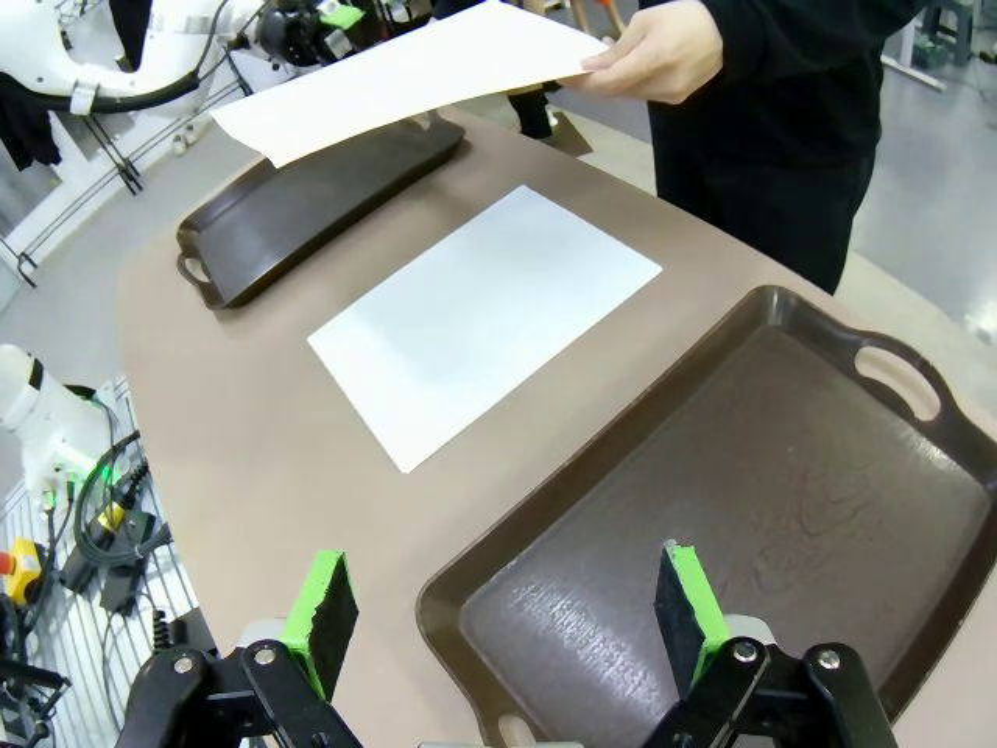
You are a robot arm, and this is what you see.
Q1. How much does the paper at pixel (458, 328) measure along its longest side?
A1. about 11.6in

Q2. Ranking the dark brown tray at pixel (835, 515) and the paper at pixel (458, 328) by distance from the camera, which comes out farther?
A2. the paper

